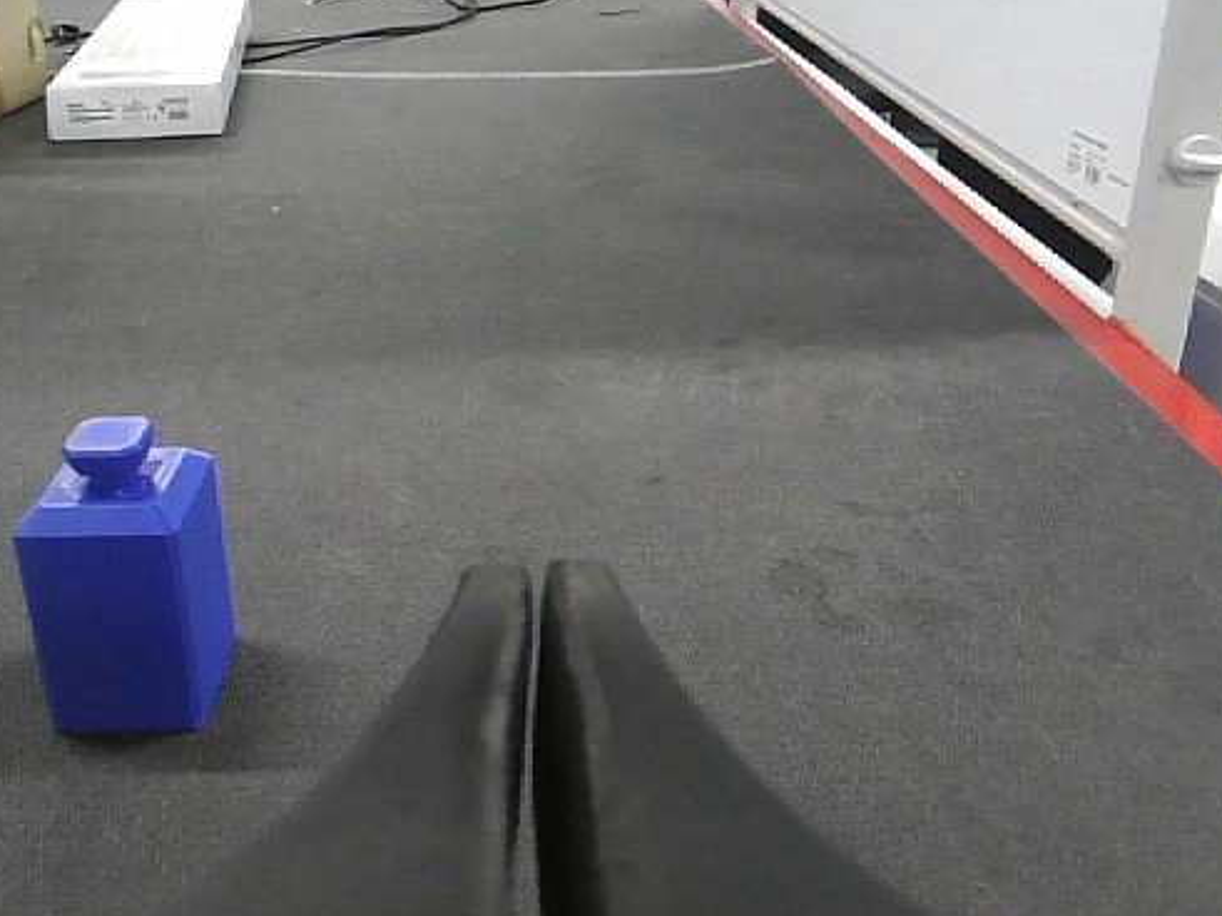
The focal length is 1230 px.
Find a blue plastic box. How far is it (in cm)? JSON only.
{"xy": [123, 553], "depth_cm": 34.3}
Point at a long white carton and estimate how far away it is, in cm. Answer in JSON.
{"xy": [155, 73], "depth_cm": 105.6}
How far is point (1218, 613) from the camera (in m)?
0.416
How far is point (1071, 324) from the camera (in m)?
0.650
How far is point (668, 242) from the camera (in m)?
0.783
